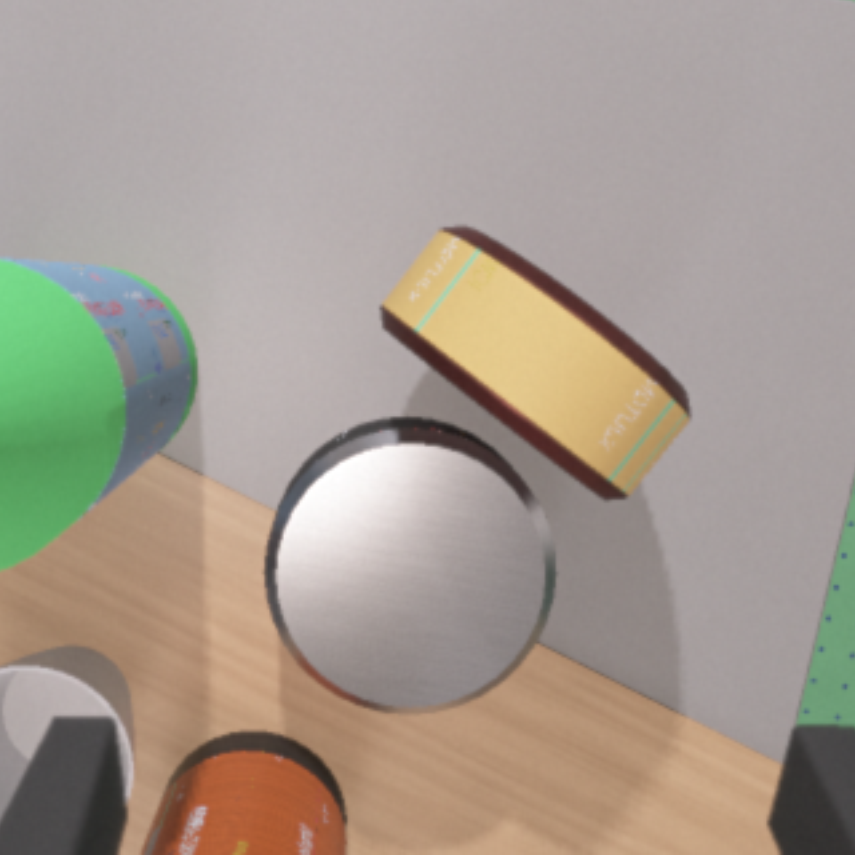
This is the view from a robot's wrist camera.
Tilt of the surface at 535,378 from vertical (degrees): 84
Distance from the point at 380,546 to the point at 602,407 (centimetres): 8.2
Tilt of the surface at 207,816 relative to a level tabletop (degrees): 90
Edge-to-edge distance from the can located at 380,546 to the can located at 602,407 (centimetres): 0.9
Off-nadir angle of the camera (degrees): 9
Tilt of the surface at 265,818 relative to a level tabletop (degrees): 90
